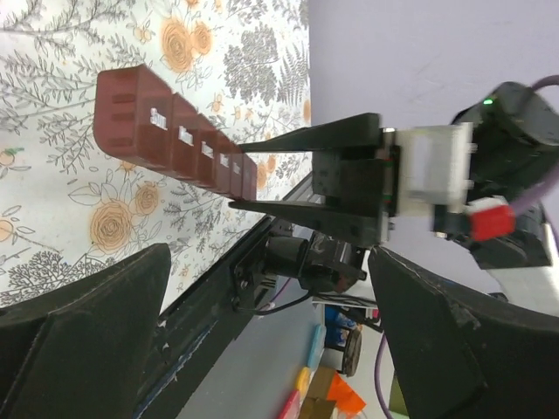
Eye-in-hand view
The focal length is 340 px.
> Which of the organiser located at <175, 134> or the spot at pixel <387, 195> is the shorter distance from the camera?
the organiser located at <175, 134>
